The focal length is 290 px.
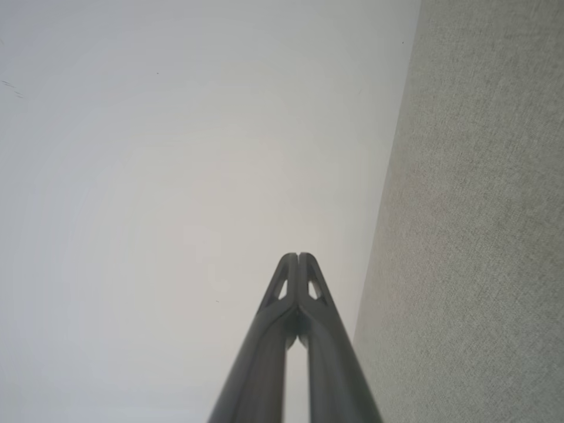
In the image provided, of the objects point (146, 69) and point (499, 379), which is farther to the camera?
point (146, 69)

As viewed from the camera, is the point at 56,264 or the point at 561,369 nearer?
the point at 561,369

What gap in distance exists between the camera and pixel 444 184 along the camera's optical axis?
221 mm

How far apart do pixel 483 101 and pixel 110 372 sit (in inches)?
39.71

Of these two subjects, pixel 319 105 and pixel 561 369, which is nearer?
pixel 561 369

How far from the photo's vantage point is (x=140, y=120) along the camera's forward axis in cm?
52.7

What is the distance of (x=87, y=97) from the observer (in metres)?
0.508

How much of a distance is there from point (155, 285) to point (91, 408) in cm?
51.4

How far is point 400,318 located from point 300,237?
335mm

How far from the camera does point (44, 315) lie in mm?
684

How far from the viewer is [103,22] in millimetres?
456

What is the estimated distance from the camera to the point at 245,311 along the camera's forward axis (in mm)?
722

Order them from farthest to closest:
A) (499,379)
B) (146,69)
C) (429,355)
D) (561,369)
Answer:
(146,69) → (429,355) → (499,379) → (561,369)

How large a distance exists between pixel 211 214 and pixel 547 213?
1.817ft

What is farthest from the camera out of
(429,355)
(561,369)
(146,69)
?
(146,69)

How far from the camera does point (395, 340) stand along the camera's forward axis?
0.318 meters

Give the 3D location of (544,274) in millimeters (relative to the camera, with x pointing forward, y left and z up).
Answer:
(134, -129, -31)

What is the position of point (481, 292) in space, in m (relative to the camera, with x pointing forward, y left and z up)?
(0.177, -0.127, -0.052)

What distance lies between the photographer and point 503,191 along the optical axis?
15.9 centimetres

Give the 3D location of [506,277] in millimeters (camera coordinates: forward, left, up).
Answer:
(157, -128, -38)

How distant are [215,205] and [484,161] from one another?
19.87 inches

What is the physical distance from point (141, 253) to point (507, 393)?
0.656m

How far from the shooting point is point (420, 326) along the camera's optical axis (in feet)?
0.847
